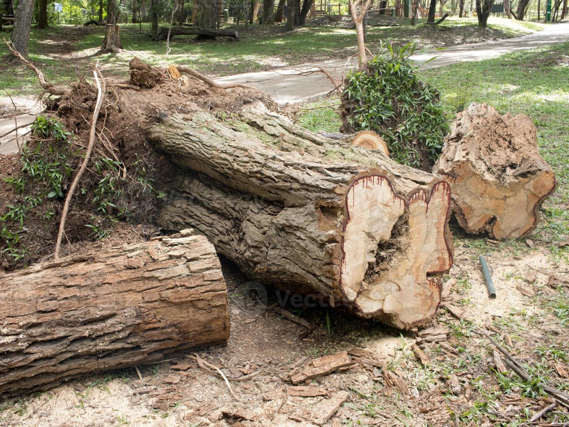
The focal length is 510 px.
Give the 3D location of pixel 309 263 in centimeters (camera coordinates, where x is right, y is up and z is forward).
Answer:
(17, -35, 351)

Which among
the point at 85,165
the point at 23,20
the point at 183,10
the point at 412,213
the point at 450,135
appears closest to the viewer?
the point at 412,213

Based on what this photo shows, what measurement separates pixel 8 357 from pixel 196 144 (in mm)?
2419

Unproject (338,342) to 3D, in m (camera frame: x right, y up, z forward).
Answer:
(0.39, -0.94, 3.75)

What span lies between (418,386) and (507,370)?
595 millimetres

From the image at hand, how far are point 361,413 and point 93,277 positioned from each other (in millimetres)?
1904

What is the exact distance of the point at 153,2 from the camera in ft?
61.4

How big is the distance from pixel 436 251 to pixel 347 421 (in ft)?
4.89

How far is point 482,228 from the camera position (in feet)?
16.8

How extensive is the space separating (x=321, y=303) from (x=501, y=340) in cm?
129

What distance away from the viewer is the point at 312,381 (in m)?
3.33

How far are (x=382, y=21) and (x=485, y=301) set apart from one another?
87.4 feet

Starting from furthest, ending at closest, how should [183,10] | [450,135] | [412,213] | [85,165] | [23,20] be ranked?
1. [183,10]
2. [23,20]
3. [450,135]
4. [85,165]
5. [412,213]

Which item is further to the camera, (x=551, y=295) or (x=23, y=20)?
(x=23, y=20)

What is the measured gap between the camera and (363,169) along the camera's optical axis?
3484mm

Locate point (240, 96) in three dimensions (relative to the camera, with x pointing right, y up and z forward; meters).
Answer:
(-0.49, 1.32, 5.75)

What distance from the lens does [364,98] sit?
6424 millimetres

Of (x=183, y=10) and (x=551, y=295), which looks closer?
(x=551, y=295)

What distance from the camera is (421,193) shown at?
12.3ft

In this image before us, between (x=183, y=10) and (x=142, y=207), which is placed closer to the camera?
(x=142, y=207)

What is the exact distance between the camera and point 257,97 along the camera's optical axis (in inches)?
234

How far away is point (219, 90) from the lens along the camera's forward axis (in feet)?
20.2

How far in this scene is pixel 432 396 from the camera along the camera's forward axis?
317cm
